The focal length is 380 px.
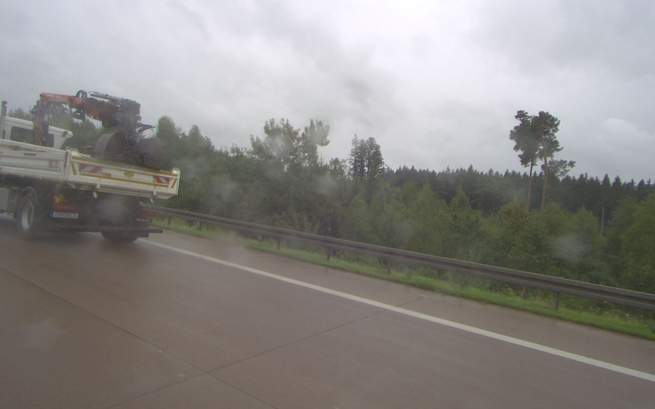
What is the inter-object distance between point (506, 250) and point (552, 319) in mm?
26456

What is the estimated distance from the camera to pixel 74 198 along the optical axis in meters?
6.96

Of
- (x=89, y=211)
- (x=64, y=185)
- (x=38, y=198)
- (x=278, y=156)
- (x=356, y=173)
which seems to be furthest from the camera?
(x=356, y=173)

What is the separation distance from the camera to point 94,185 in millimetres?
6892

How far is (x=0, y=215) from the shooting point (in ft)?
30.1

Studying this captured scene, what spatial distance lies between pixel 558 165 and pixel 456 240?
31.2m

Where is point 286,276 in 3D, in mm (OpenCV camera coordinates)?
(-879, 1486, 8083)

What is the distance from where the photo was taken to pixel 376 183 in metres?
54.6

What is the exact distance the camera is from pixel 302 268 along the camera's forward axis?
30.9ft

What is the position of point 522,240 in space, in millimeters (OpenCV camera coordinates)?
(16317, 2876, 31651)

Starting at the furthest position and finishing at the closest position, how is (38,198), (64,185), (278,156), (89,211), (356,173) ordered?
(356,173) > (278,156) > (38,198) > (89,211) > (64,185)

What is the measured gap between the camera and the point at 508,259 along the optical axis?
29.6m

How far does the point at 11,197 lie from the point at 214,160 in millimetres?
5060

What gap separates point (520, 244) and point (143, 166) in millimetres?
26419

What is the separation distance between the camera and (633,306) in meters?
7.44

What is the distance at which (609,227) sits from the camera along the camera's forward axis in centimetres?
3949

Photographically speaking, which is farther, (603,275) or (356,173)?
(356,173)

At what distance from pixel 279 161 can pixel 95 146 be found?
2681 centimetres

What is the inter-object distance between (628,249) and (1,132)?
150 feet

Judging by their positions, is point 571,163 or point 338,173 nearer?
point 338,173

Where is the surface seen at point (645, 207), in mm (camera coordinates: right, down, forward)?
(29272, 300, 34739)

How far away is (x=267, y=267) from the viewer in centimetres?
864

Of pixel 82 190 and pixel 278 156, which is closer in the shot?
pixel 82 190
